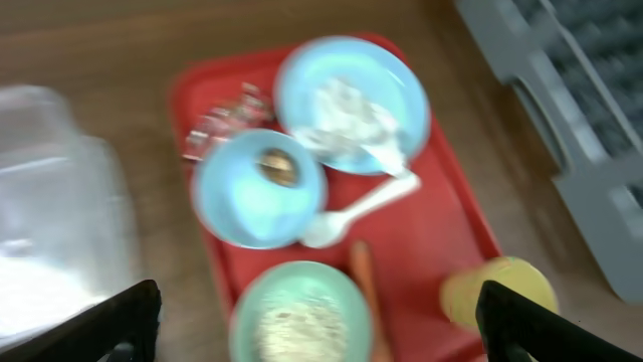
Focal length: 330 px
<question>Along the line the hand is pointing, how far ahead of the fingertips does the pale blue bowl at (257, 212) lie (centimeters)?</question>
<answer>22.6 cm</answer>
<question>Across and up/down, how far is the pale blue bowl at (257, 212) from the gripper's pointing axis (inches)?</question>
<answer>2.7 in to the left and 4.3 in down</answer>
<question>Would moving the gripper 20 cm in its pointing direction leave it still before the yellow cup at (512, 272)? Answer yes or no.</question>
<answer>no</answer>
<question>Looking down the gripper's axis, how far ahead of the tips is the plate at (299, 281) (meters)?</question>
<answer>0.173 m</answer>
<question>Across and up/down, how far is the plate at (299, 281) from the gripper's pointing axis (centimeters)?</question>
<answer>2.1 cm to the left and 15.5 cm down</answer>
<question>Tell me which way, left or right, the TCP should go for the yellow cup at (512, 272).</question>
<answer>right</answer>
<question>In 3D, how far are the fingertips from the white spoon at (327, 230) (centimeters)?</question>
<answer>25.2 cm</answer>
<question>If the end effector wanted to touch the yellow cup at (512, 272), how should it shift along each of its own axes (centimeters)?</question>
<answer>16.9 cm to the right, 12.5 cm down and 15.2 cm forward</answer>
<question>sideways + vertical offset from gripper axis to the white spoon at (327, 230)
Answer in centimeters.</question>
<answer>0.6 cm to the right and 12.7 cm down</answer>
